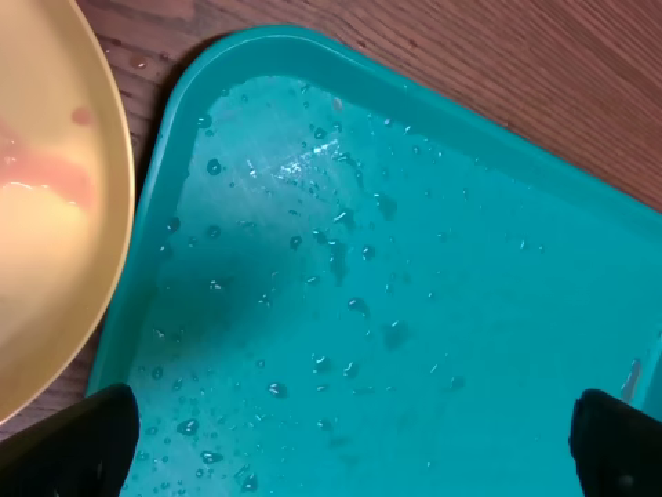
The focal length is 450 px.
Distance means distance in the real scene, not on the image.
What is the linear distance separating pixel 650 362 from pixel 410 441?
23.3 cm

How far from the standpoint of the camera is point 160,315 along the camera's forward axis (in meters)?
0.18

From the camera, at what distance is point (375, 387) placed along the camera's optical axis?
0.23m

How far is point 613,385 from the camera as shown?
0.33m

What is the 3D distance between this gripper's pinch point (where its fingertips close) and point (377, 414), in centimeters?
15.2

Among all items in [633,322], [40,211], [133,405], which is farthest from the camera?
[633,322]

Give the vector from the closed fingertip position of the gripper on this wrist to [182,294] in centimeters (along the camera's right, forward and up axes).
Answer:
(-6.4, 8.8, 1.5)

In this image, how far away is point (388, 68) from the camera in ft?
0.67

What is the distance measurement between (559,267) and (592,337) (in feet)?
0.23

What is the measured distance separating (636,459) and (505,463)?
249 mm

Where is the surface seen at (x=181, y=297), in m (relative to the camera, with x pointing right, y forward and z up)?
(-0.060, 0.183, -0.020)

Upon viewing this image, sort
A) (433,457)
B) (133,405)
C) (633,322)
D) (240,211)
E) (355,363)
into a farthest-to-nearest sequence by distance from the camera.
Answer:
1. (633,322)
2. (433,457)
3. (355,363)
4. (240,211)
5. (133,405)

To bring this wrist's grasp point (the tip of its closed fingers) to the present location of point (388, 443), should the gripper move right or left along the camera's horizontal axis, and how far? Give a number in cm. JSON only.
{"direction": "right", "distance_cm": 2.7}

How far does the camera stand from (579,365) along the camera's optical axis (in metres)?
0.30

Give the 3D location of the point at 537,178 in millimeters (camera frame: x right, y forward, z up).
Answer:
(117, 248, 40)

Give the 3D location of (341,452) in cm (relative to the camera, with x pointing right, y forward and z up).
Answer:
(0.5, 23.0, -10.5)

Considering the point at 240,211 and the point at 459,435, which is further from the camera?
the point at 459,435

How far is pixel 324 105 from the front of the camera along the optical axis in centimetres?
19.3

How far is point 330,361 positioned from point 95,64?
15.3cm

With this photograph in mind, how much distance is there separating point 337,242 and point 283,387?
0.07m

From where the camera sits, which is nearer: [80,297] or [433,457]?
[80,297]

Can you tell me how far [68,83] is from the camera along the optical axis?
0.474 feet

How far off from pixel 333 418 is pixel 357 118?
146 millimetres

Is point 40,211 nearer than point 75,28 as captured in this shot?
No

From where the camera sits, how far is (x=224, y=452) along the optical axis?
0.667 feet

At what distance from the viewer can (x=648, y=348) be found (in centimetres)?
34.0

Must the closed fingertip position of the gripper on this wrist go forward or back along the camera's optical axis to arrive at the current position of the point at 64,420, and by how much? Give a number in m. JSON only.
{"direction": "back", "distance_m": 0.018}
